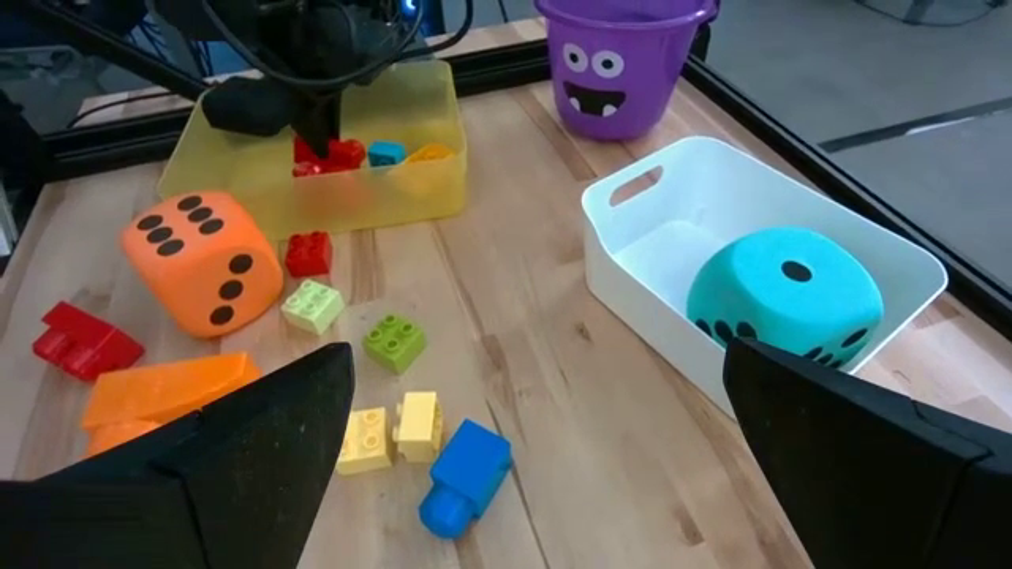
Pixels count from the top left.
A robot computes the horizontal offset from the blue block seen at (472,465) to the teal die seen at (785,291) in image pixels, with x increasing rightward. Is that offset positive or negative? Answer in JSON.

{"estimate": "positive"}

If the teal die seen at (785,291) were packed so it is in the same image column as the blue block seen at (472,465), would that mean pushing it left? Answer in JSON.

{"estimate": "yes"}

